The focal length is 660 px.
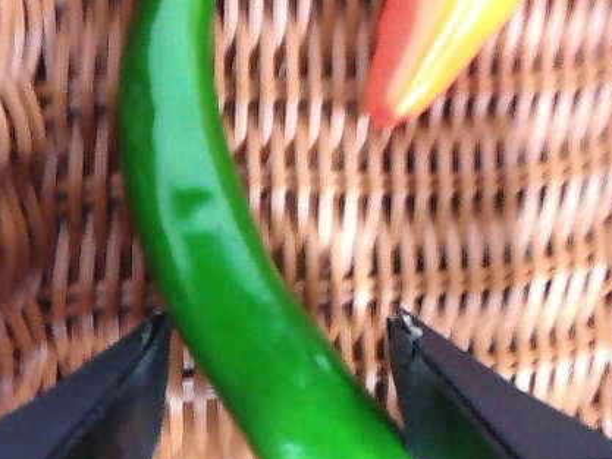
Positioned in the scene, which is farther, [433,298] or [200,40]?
[433,298]

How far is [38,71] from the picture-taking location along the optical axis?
0.141 m

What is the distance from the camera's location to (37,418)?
0.292 ft

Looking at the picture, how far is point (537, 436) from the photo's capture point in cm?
8.6

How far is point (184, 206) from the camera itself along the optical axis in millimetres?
121

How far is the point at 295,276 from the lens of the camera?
0.154m

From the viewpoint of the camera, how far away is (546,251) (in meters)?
0.164

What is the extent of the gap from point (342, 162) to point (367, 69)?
0.072ft

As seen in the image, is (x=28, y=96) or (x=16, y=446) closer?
(x=16, y=446)

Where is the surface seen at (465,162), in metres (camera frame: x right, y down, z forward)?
(0.038, -0.016, 0.158)

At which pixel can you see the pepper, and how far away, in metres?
(228,272), 0.121 metres

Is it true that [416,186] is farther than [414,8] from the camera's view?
Yes

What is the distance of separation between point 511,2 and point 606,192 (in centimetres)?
5.6

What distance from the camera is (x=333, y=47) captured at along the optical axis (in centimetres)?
15.1

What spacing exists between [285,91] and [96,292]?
62mm

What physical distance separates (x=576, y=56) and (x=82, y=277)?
0.126 m

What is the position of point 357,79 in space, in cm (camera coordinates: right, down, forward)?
(1.2, -3.4, 15.2)

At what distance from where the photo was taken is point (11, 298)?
13.7 cm
